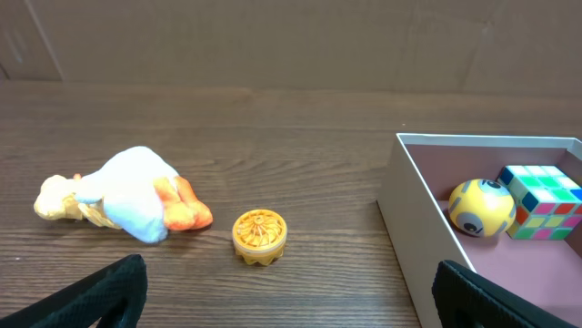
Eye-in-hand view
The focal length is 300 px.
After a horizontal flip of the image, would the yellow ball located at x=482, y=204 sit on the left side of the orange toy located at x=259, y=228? yes
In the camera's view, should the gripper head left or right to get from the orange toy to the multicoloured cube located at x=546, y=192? right
